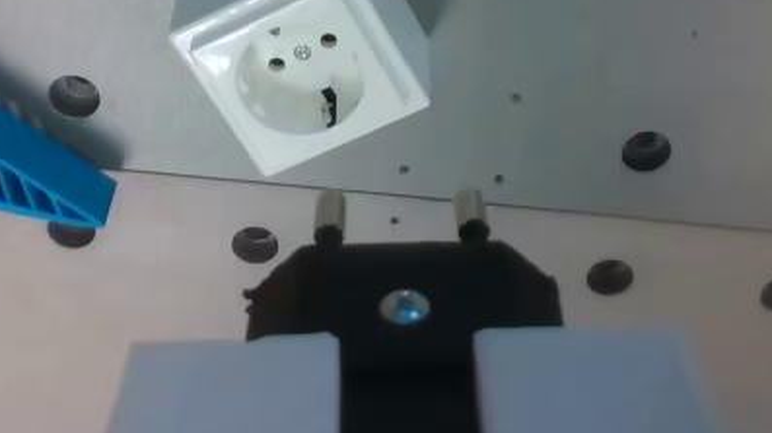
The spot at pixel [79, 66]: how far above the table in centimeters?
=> 0.0cm
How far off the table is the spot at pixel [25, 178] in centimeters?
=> 3.4cm
